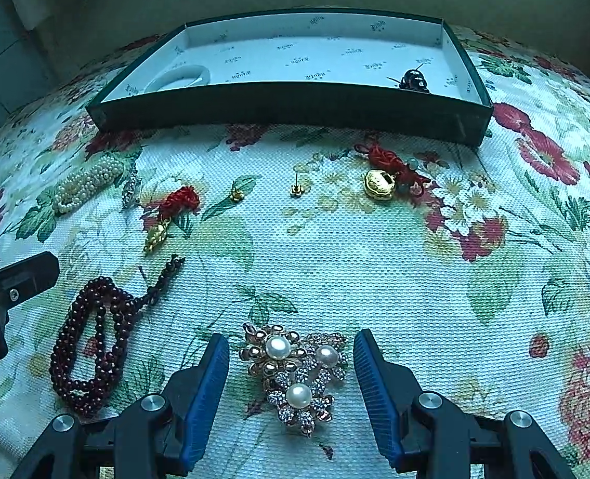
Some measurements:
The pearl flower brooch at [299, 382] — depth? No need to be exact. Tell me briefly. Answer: About 11 cm from the camera.
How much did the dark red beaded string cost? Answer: Can't tell from the photo.
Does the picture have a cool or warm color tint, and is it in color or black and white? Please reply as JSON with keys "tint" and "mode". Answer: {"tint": "cool", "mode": "color"}
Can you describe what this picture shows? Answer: A black two-fingered gripper is positioned around a pearl flower-shaped ornament on a floral cloth, with beads, small gold and red trinkets and a shallow dark green box with a pale interior lying beyond it.
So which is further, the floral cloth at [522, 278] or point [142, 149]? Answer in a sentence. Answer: The farther one is point [142, 149].
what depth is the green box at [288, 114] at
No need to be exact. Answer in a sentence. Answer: The depth is 21 cm.
